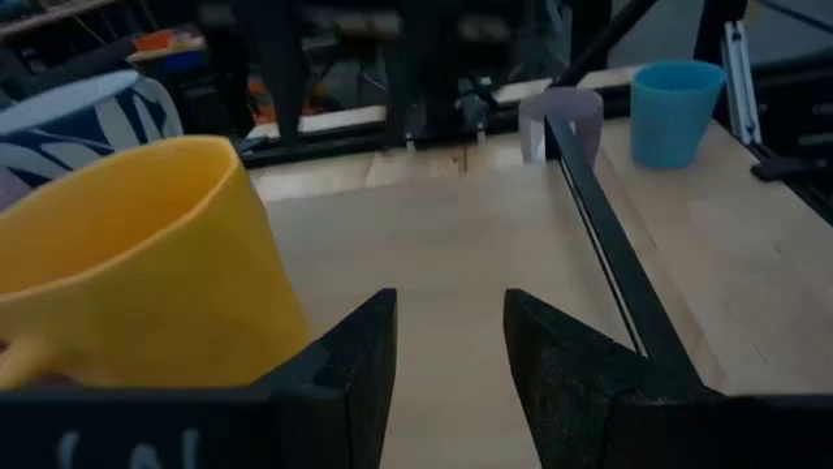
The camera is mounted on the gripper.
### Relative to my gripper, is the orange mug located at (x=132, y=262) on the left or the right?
For the orange mug located at (x=132, y=262), it's left.

